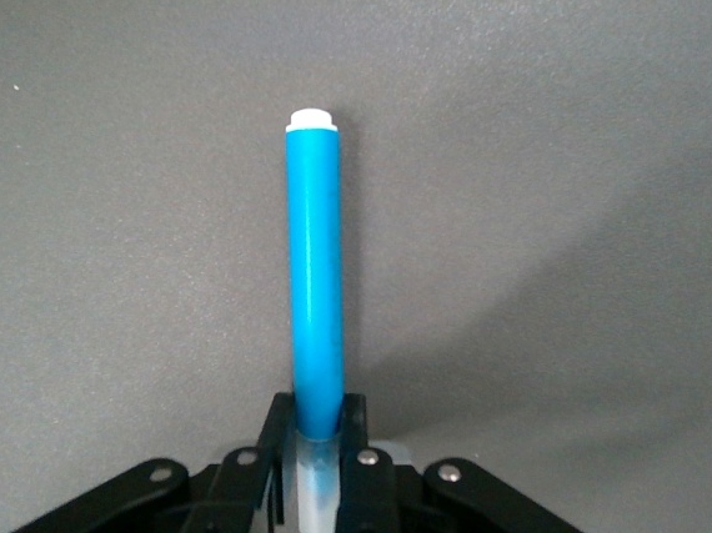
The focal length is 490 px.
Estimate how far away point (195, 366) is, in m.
0.167
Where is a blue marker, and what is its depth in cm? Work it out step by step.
Location: (314, 139)
Opposite edges: (292, 328), (341, 327)
Size in pixels = √((341 − 292)² + (328 − 327)²) = 49 px
True size ≈ 1.5 cm
Distance from the camera = focal length × true size ÷ size in pixels = 490 × 1.5 ÷ 49 = 15.0 cm
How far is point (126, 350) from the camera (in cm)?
16.9
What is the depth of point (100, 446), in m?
0.173
